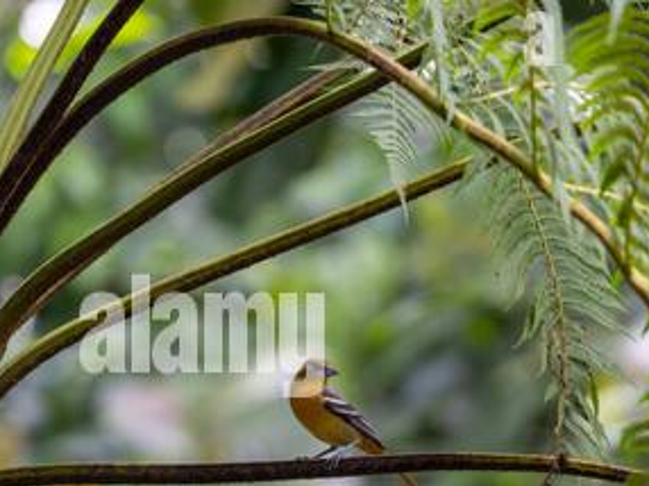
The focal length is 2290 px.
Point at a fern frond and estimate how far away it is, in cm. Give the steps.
Location: (557, 300)
Edge pixels: (516, 173), (602, 450)
Apparent span = √((602 − 516)² + (450 − 173)²) = 290 px
True span ≈ 26.8 cm
Distance from the camera = focal length × true span / apparent span = 2290 × 26.8 / 290 = 211.6 cm
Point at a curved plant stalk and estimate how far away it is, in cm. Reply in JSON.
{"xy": [218, 273], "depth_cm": 222.8}
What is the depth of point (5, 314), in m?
2.170
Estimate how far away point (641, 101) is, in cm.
192.5
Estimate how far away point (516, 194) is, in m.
2.084
